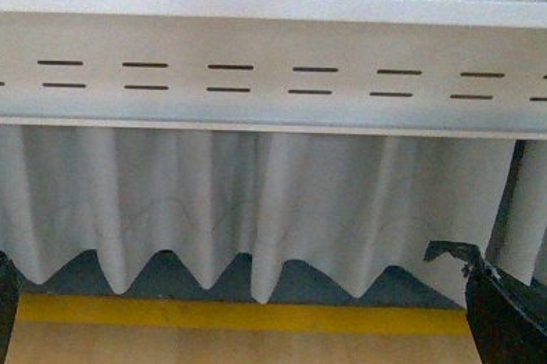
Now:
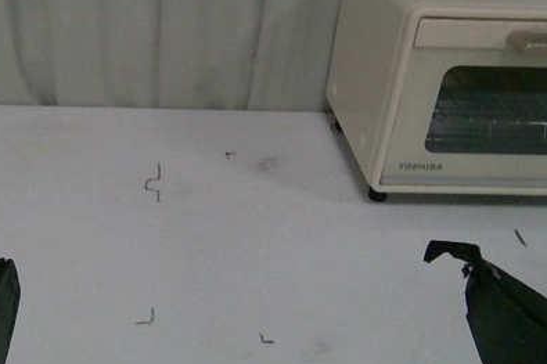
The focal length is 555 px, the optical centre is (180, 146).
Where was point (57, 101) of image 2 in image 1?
hidden
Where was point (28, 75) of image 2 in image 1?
hidden
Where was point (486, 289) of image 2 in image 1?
on the gripper
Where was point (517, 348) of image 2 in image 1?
on the gripper
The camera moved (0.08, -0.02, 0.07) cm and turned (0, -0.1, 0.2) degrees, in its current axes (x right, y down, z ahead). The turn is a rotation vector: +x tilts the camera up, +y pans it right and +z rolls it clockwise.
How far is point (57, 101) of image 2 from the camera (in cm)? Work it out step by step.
In image 1: hidden, so can't triangulate
Estimated depth: about 70.9 cm
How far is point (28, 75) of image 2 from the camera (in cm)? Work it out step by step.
In image 1: hidden, so can't triangulate
Estimated depth: about 68.9 cm
